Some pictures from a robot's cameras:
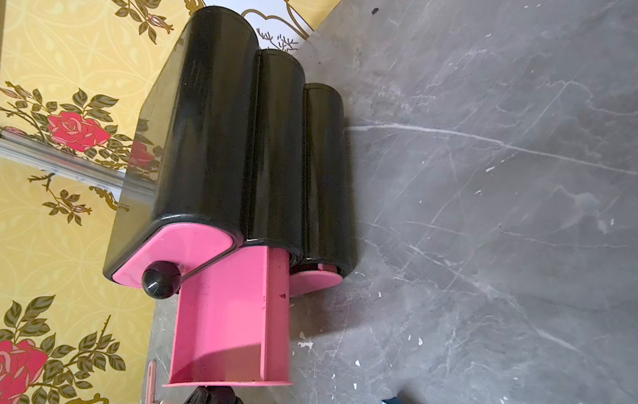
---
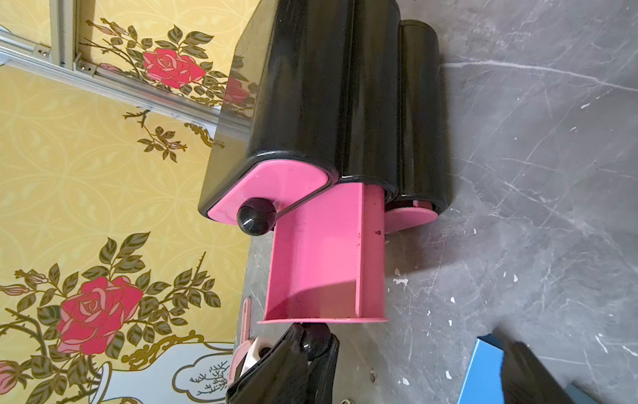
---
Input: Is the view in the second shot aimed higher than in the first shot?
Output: no
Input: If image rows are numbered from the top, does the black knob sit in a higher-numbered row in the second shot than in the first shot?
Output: no
